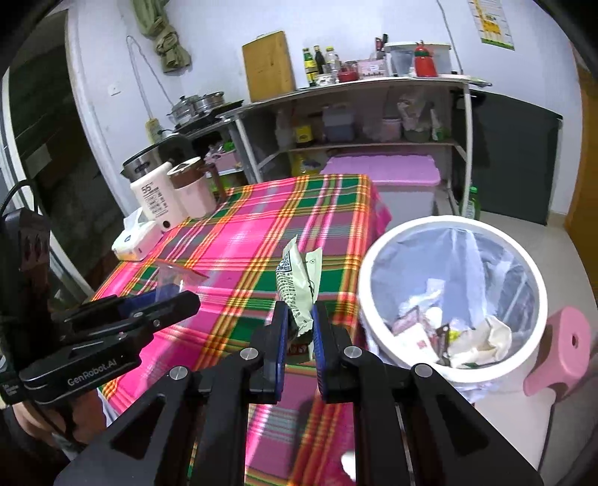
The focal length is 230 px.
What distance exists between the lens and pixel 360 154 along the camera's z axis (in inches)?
43.02

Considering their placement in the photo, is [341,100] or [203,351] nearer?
[203,351]

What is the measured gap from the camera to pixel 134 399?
18.4 cm

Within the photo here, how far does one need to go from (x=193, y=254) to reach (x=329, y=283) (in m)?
0.271

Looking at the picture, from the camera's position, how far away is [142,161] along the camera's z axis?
427 millimetres

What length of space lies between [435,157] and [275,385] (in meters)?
1.360

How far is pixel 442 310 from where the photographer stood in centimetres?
30.0

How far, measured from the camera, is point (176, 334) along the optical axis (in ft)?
0.852

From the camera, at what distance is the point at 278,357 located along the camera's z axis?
0.255 ft

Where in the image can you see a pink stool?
(561,348)

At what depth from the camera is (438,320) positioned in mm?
282

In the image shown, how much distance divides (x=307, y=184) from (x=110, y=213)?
1999mm

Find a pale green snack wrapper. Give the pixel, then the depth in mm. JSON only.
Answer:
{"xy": [297, 280], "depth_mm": 142}

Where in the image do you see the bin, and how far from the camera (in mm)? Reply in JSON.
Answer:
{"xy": [374, 258], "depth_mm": 266}

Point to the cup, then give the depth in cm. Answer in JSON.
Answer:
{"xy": [172, 279], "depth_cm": 15.3}

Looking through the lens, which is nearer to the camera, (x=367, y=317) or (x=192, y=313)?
(x=192, y=313)

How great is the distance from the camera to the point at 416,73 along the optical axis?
0.558m

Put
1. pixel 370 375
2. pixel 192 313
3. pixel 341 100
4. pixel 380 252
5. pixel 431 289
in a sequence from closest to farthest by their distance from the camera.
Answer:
pixel 370 375
pixel 192 313
pixel 380 252
pixel 431 289
pixel 341 100

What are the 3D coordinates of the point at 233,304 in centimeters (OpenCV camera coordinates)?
(-8.0, 6.7, 27.8)

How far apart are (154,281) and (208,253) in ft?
0.400

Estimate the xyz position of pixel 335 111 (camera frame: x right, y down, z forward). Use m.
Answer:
(0.193, -0.715, 1.010)
